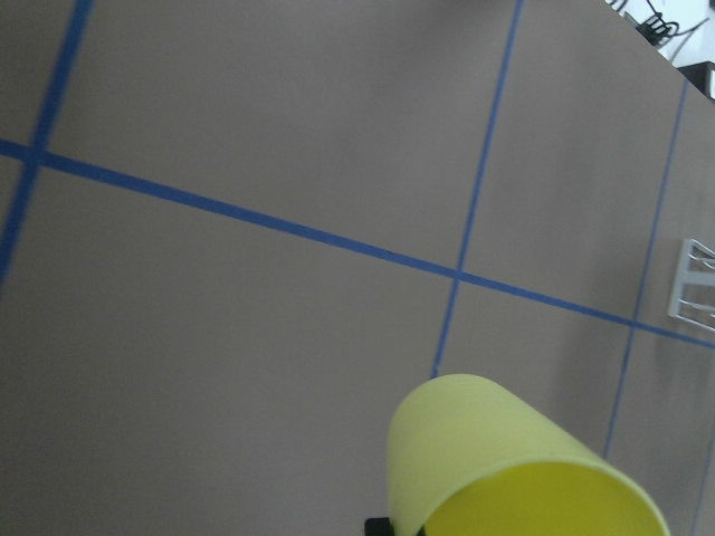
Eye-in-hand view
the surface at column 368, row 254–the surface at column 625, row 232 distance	486 mm
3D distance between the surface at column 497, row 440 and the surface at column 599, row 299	675 mm
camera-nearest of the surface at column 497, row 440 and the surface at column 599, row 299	The surface at column 497, row 440
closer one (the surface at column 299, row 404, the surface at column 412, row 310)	The surface at column 299, row 404
